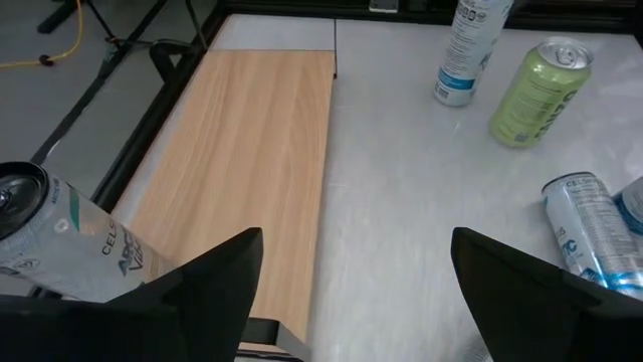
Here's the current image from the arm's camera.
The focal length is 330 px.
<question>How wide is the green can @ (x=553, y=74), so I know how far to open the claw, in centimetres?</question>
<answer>6.6 cm</answer>
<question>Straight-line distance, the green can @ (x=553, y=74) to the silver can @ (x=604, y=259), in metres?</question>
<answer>0.187 m</answer>
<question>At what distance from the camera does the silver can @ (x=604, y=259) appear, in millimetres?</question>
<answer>288 mm</answer>
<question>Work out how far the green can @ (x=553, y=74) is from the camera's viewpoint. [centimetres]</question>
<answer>33.3 cm</answer>
